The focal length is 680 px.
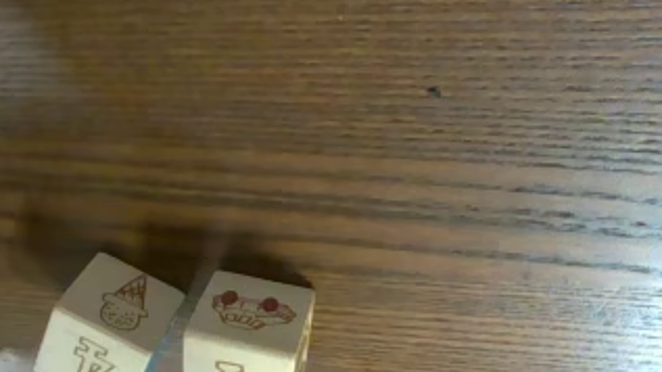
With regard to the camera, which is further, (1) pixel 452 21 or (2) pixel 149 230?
(2) pixel 149 230

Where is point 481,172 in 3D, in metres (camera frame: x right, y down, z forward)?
(0.038, -0.004, 0.175)

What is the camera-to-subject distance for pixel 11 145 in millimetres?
194

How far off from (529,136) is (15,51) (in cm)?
13.8

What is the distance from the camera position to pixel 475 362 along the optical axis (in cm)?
20.3

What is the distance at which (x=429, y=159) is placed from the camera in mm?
176

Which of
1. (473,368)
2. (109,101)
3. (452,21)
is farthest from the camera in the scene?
(473,368)

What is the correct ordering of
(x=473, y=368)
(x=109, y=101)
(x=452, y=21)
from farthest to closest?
(x=473, y=368)
(x=109, y=101)
(x=452, y=21)

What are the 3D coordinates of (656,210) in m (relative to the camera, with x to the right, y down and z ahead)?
(0.080, 0.006, 0.173)

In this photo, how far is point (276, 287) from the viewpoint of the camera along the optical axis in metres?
0.20

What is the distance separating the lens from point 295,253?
0.20 meters

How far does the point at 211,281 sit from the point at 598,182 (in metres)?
0.11

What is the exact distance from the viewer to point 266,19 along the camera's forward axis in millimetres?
166

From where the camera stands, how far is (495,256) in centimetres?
18.6

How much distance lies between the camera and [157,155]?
0.615 ft

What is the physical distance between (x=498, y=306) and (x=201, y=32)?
10.9 centimetres

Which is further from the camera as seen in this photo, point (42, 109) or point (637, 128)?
point (42, 109)

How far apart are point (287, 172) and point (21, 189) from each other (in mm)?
84

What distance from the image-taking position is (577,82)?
16.2cm

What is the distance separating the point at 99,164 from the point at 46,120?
1.9 centimetres

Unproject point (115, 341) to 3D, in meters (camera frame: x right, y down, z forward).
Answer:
(-0.059, 0.042, 0.181)

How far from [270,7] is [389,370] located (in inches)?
4.49

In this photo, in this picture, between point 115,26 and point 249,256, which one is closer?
point 115,26
